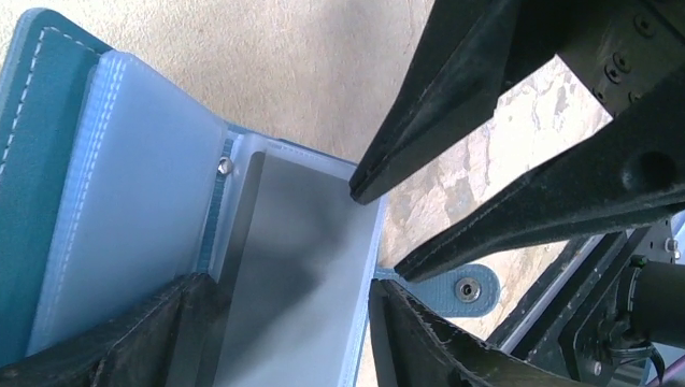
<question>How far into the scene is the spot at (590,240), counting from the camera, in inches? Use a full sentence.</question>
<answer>The spot at (590,240) lies at roughly 14.2 inches from the camera.</answer>
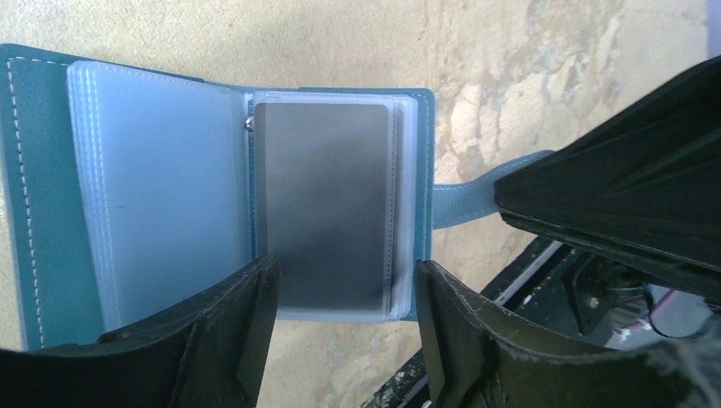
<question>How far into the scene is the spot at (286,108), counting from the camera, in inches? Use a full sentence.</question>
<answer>The spot at (286,108) lies at roughly 5.7 inches from the camera.</answer>
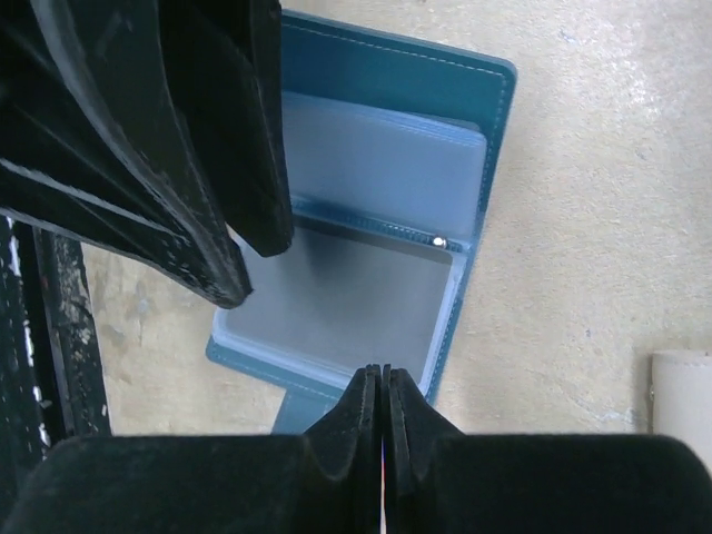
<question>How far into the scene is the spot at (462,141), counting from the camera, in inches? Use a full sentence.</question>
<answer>The spot at (462,141) lies at roughly 5.5 inches from the camera.</answer>
